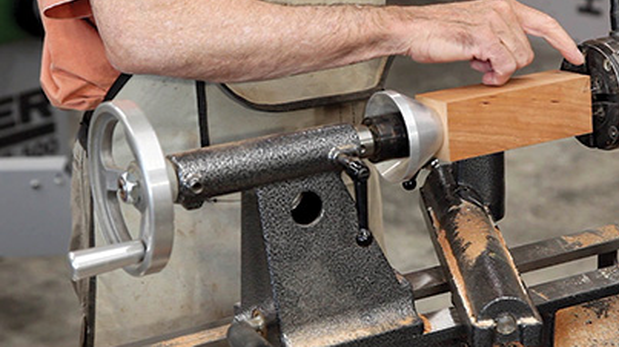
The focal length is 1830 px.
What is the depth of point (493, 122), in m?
1.557
